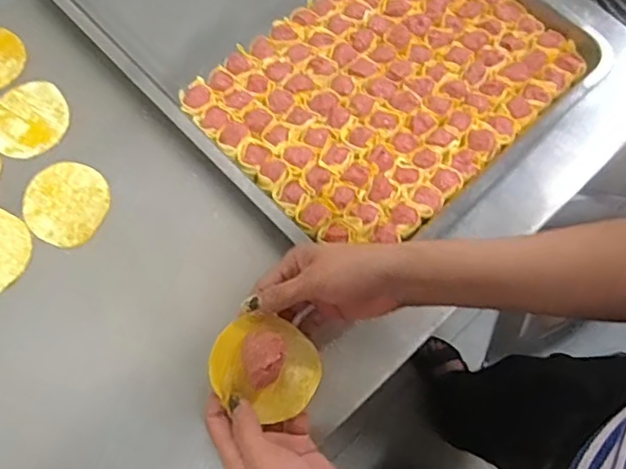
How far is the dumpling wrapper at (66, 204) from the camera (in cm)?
57.4
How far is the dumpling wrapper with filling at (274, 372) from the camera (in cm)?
42.4
